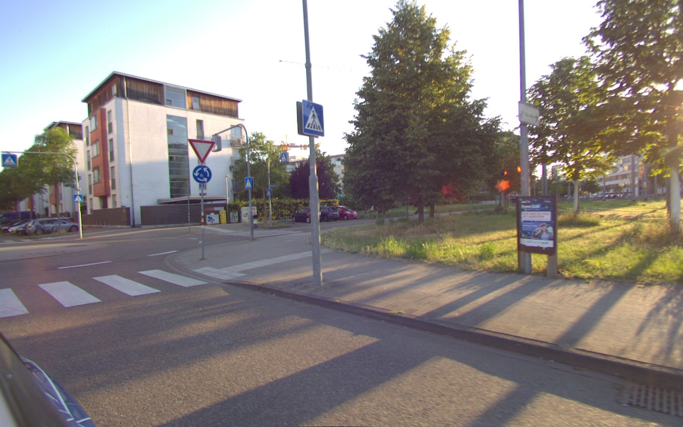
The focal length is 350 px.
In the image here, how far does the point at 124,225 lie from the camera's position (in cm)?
3415

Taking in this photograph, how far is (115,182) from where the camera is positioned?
35.5m

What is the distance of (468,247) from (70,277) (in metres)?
11.0

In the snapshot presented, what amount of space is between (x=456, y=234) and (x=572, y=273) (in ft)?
29.9

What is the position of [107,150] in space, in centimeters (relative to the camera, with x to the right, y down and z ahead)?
(-2374, -625, 3678)

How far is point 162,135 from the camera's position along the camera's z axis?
38.0 meters

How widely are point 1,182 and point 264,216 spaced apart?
3647cm

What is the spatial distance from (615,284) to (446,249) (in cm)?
497

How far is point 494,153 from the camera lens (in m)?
15.1

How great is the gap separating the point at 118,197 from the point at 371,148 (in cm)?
3086

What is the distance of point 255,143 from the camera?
30.3 m

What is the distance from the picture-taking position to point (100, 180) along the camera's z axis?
37.2 meters

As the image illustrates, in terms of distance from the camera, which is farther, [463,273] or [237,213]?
[237,213]

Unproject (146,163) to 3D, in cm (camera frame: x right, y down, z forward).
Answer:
(-1963, -490, 3676)

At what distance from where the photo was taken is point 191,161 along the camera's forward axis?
40206 millimetres

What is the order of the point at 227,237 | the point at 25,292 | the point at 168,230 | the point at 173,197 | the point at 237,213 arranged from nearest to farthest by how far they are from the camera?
the point at 25,292 < the point at 227,237 < the point at 168,230 < the point at 237,213 < the point at 173,197

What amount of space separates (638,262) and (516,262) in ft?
8.17

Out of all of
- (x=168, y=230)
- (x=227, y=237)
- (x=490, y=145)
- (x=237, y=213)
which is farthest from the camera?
(x=237, y=213)

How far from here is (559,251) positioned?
19.8 feet

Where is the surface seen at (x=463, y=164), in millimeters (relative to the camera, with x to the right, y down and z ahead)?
(5475, -1996, 15262)

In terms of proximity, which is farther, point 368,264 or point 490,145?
point 490,145

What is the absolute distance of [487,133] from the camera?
15.8m
